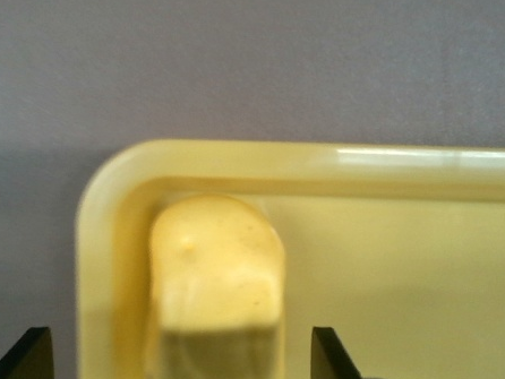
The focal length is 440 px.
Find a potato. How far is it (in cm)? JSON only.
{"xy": [216, 306], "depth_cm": 17.3}
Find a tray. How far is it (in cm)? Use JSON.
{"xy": [411, 299], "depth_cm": 20.0}
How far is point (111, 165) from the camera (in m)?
0.182
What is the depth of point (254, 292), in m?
0.175
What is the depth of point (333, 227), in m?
0.200
